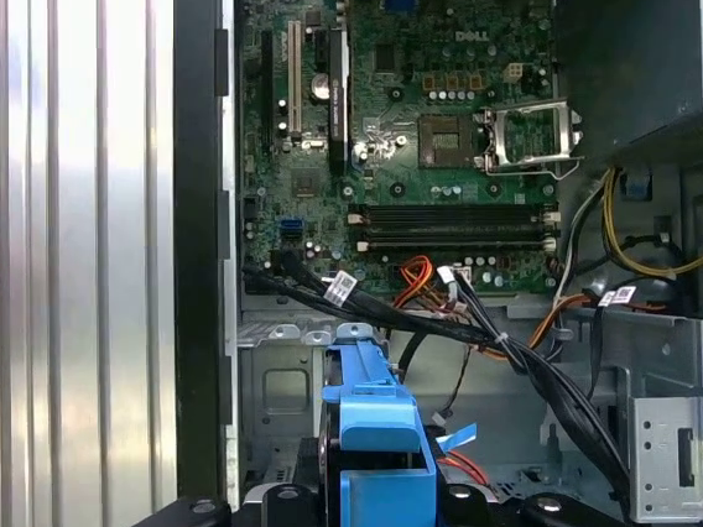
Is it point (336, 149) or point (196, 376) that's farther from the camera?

Point (336, 149)

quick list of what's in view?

A green motherboard in an open PC case, black, orange and yellow cables, a blue plastic part at the bottom, metal brackets and a ribbed metallic surface on the left.

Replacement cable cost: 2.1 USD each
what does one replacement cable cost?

One replacement cable costs 2.1 USD.

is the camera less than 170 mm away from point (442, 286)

No

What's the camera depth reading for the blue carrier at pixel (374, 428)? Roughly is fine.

112 mm

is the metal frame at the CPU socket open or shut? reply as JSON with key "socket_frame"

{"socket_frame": "open"}

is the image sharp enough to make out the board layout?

Yes, it's a bit soft and low-res, but the slots, socket and cables are easy to make out.

